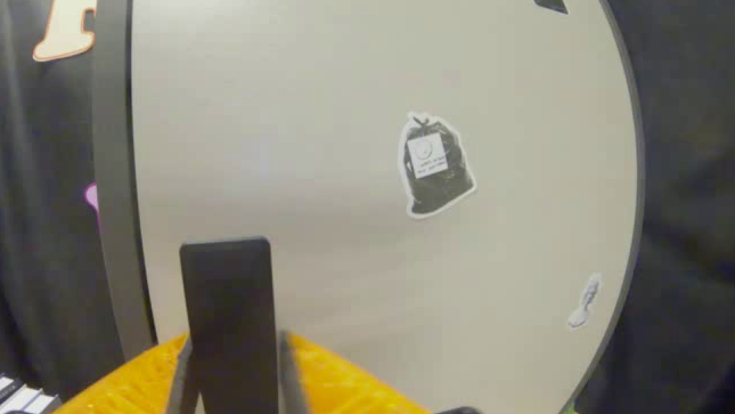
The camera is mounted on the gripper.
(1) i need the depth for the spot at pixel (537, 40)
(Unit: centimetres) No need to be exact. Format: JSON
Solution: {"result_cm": 20}
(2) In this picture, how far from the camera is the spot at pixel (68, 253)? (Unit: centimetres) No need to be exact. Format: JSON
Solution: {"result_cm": 48}
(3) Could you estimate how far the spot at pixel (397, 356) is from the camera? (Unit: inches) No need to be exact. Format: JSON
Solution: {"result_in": 7}
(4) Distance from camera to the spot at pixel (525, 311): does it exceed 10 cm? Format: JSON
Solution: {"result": true}
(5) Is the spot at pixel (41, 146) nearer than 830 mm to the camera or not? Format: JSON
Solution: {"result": true}
